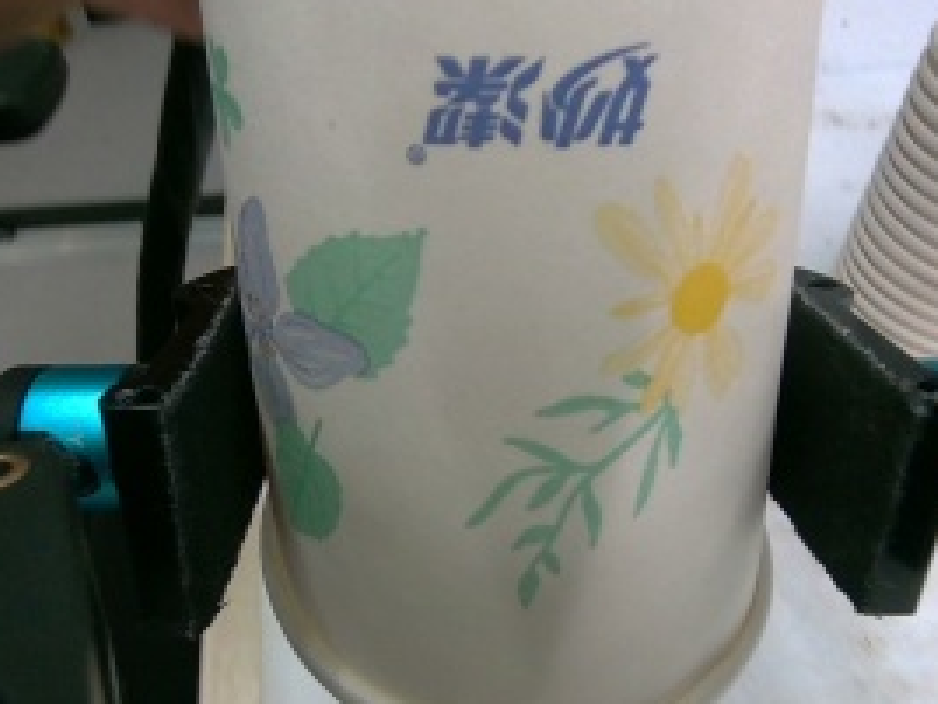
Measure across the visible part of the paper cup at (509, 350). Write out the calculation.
Actual span ≈ 5.7 cm
Endpoints: (253, 350), (782, 350)
Span in the image = 782 − 253 = 529 px
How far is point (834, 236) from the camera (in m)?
0.304
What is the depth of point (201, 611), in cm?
8.1
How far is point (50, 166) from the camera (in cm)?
147.5
